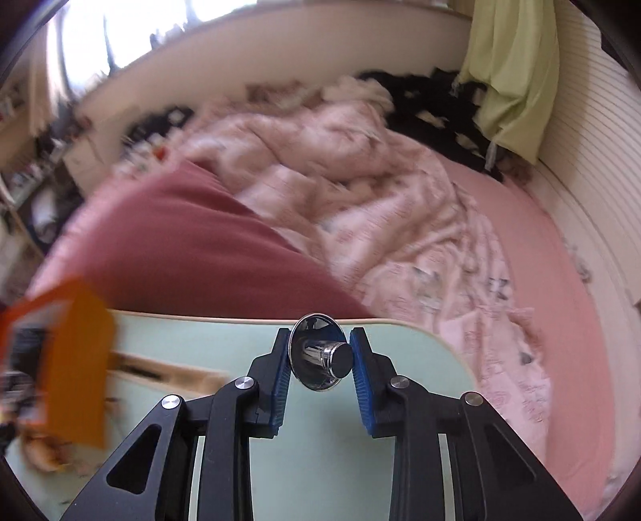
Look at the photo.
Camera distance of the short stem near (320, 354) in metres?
About 0.098 metres
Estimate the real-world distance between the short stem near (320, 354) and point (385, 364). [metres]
About 0.027 metres
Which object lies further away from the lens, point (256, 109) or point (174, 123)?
Point (174, 123)
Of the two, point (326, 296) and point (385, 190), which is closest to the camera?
Point (326, 296)
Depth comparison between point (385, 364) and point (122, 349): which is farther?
Point (122, 349)
